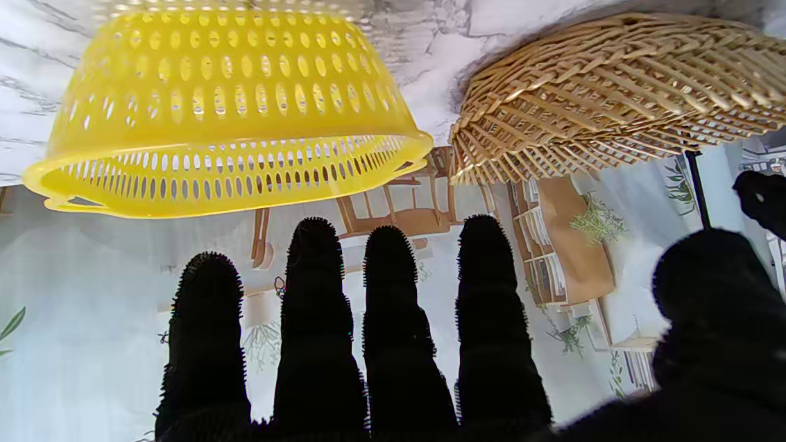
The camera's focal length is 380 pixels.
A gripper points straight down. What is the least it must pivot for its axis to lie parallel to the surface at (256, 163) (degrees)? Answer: 22
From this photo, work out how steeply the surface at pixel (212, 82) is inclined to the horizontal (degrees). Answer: 72
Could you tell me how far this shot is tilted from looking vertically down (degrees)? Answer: 86
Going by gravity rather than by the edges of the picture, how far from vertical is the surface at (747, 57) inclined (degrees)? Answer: 7
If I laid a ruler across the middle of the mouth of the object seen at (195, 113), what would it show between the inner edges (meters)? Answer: 0.164
